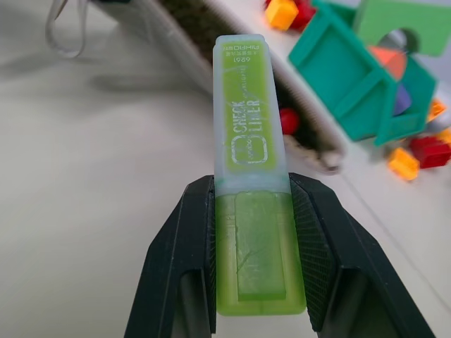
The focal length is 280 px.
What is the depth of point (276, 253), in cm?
7.6
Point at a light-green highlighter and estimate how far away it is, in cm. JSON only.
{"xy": [258, 274], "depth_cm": 7.4}
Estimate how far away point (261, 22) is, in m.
0.42
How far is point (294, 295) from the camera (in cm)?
7.2
